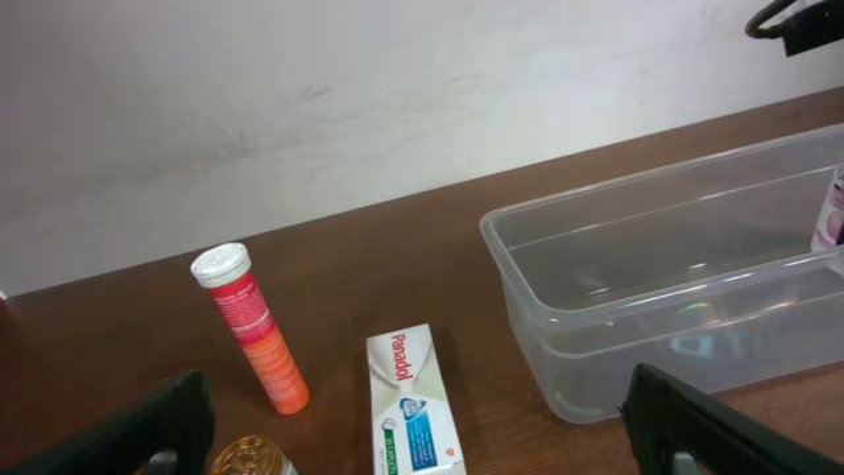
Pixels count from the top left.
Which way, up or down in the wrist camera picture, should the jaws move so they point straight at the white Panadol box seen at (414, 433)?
down

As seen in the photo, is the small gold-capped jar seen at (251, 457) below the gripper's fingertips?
yes

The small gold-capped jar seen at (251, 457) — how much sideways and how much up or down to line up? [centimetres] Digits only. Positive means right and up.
-9.3, -13.7

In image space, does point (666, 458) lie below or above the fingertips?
below

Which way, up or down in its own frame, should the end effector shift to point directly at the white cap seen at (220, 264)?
down

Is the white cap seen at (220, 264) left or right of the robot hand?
left

